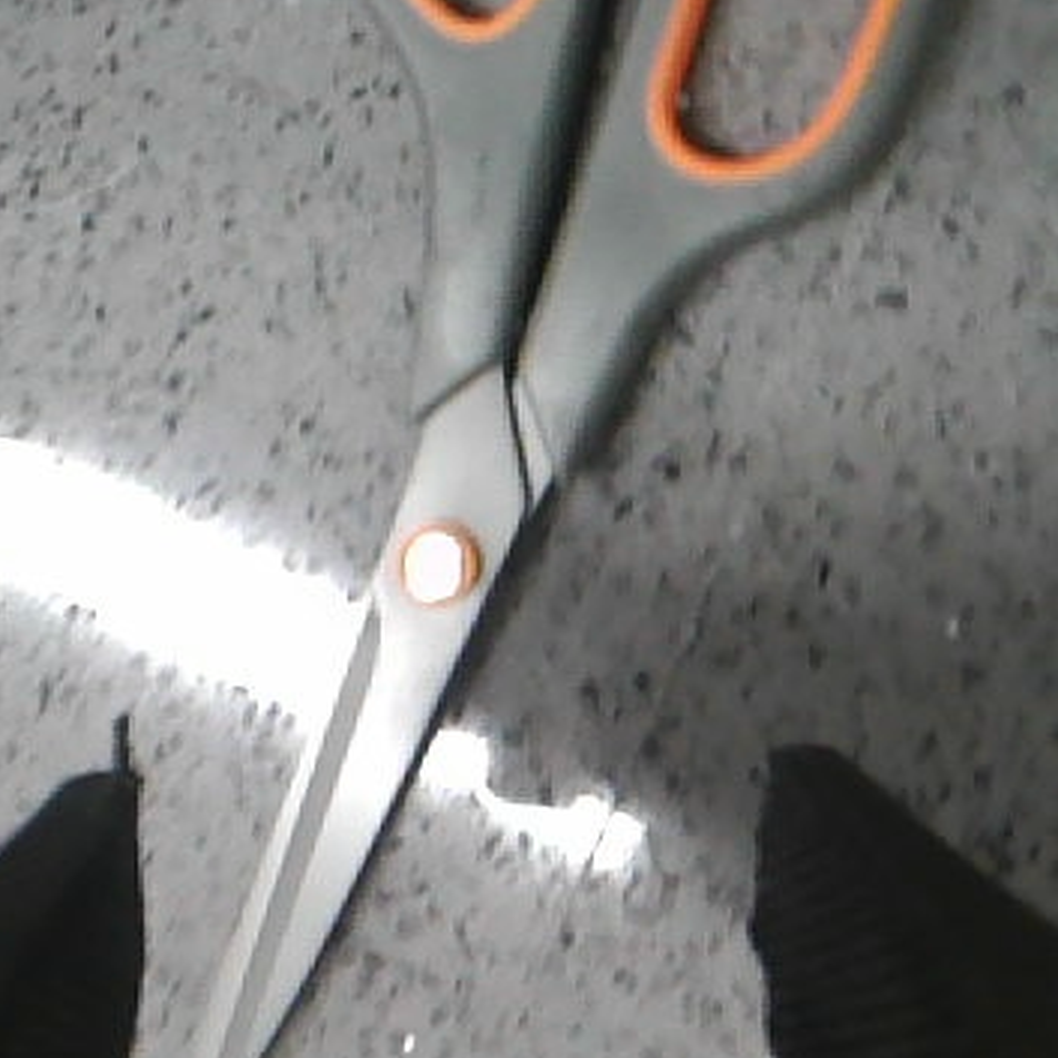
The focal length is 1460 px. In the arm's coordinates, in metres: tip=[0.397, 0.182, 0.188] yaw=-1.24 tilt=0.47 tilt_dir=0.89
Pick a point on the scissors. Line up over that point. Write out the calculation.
Scissors: at (582, 208)
Going straight down, the gripper lands at: (604, 735)
Error right in the image ≈ 0.002 m
Error up in the image ≈ 0.064 m
Image right, in the arm's axes = (cos(yaw), sin(yaw)) = (cos(-1.24), sin(-1.24)) = (0.325, -0.946)
Image up, in the arm's axes = (-sin(yaw), cos(yaw)) = (0.946, 0.325)
Move = error right * image right + error up * image up = 0.002 * (0.325, -0.946) + 0.064 * (0.946, 0.325) = (0.061, 0.019) m
Target = tip + move = (0.397, 0.182) + (0.061, 0.019) = (0.458, 0.201) m
Length of the move = sqrt(0.061^2 + 0.019^2) = 0.064 m
Lined up to begin with (within 0.02 m)? 0.064 >= 0.02, so no
